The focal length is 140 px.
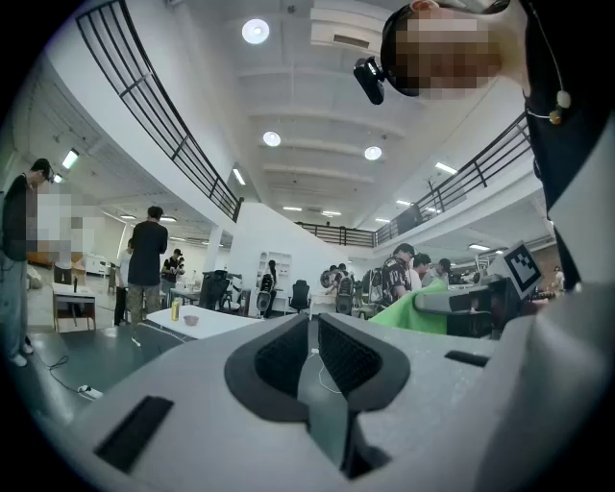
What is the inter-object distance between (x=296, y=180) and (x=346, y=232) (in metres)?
3.347

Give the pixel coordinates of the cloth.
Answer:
(408, 312)

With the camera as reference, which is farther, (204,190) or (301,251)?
(301,251)

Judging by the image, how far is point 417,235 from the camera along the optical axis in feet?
12.042

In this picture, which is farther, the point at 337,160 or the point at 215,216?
the point at 337,160

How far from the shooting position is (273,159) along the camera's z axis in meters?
5.459

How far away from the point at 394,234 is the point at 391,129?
12.226ft

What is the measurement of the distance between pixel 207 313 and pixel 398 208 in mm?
8378

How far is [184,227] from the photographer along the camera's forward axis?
4.407 metres

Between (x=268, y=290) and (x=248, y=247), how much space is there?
1680mm

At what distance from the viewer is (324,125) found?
3.965m

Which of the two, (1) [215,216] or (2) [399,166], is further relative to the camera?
(2) [399,166]

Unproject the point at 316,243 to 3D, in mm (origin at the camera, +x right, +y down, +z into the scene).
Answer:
(262, 27, 4620)

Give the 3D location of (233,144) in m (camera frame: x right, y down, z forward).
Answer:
(-2.253, -2.940, 3.566)

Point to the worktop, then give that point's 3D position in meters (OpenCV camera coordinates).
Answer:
(208, 323), at (-0.748, 0.603, 0.873)

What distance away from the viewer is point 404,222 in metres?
4.493

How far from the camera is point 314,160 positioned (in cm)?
542.6

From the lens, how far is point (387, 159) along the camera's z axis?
4.876m

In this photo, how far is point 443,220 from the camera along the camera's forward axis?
9.070 feet
